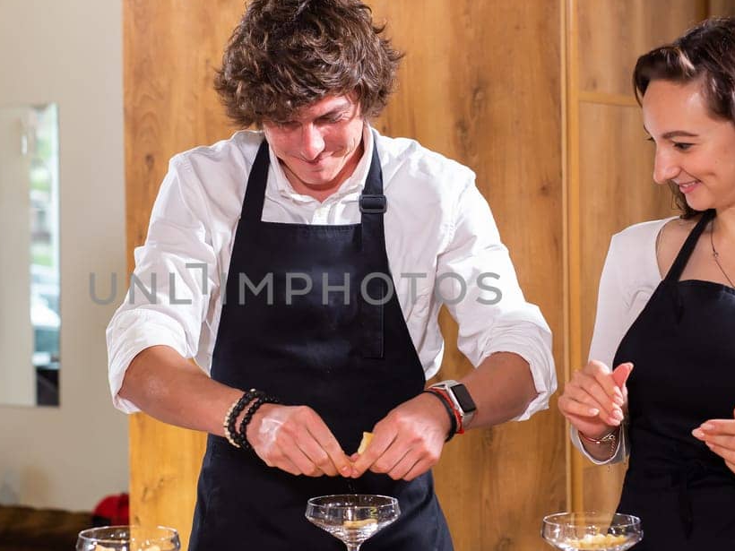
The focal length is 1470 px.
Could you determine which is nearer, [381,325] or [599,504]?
[381,325]

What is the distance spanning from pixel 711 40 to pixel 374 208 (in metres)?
0.65

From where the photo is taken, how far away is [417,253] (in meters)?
2.68

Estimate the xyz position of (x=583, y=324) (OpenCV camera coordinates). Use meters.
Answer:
(0.48, 0.11, 3.29)

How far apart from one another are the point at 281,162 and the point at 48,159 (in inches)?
103

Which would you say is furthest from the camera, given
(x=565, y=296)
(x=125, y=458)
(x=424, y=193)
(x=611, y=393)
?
(x=125, y=458)

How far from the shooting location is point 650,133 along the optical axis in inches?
98.2

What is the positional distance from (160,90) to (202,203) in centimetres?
102

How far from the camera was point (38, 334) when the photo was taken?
5.19 meters

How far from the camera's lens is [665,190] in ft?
12.0

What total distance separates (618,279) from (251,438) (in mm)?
709

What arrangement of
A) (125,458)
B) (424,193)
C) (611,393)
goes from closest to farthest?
(611,393), (424,193), (125,458)

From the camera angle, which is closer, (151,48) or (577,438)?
(577,438)

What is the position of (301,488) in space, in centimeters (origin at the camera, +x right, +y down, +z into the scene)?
(-11, 37, 252)

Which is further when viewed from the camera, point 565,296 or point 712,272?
point 565,296

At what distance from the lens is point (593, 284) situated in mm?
3312

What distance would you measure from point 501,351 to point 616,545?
71 cm

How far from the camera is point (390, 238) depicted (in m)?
2.67

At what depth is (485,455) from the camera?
331 centimetres

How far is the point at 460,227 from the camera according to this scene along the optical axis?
8.85 feet

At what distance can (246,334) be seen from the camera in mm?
2638

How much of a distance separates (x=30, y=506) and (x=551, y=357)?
305 centimetres

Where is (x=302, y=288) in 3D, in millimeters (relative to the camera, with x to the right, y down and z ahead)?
(-116, 22, 2611)
